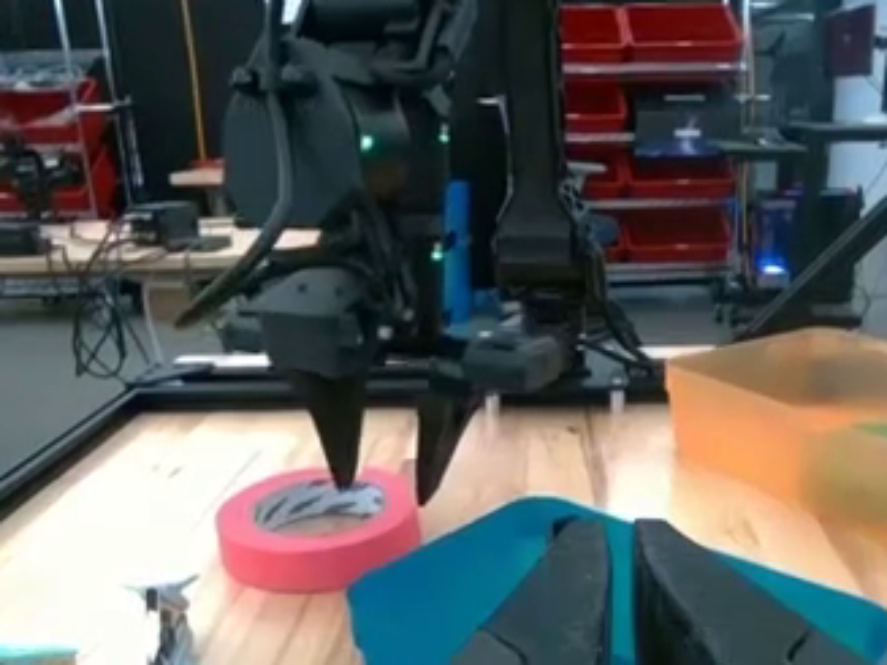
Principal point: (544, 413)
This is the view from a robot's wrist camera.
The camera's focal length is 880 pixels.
Give three numbers, x, y, z, in centimeters: the position of the pink tape relative to the camera, with axes x right, y up, z backward.

(-14.4, -8.0, -47.0)

